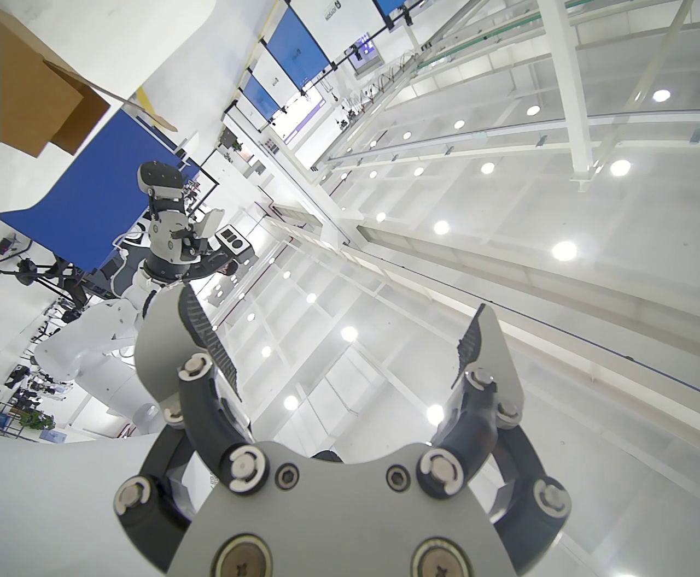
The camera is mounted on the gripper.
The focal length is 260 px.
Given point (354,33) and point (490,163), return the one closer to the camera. point (354,33)
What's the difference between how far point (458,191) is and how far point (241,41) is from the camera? 5.0 feet
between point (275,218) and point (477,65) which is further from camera point (275,218)
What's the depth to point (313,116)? 23.4 feet
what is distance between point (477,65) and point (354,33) 10.9 feet
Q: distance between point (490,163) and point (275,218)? 20.5 feet
